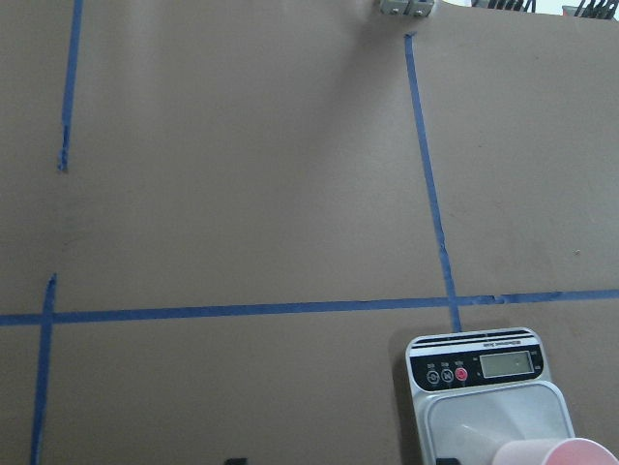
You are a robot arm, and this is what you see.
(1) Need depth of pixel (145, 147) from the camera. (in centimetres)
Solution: Approximately 48.5 centimetres.
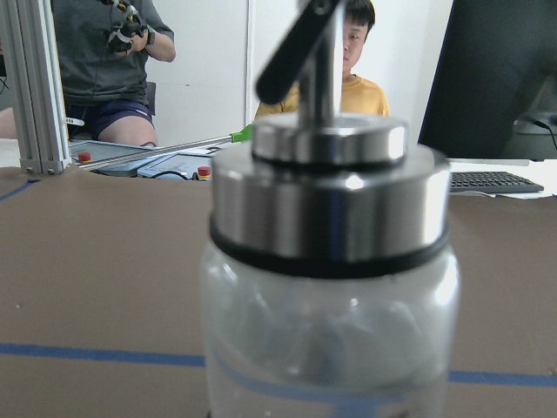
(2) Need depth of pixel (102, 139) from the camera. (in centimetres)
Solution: Approximately 149.6 centimetres.
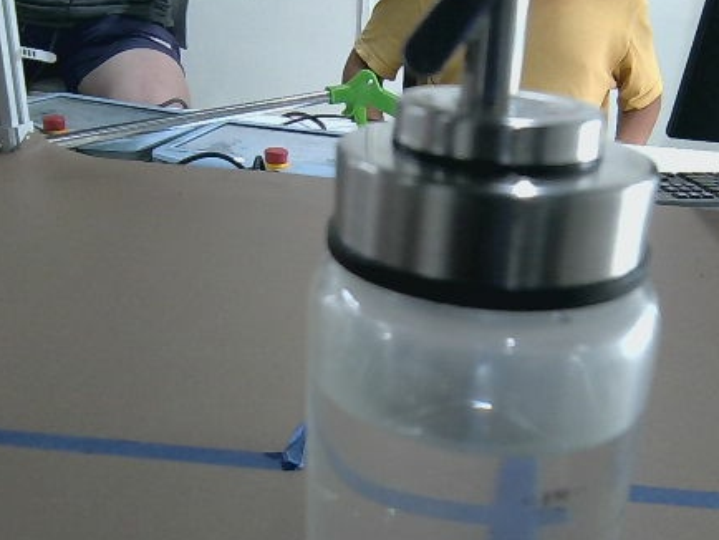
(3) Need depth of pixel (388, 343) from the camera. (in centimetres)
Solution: Approximately 10.7 centimetres.
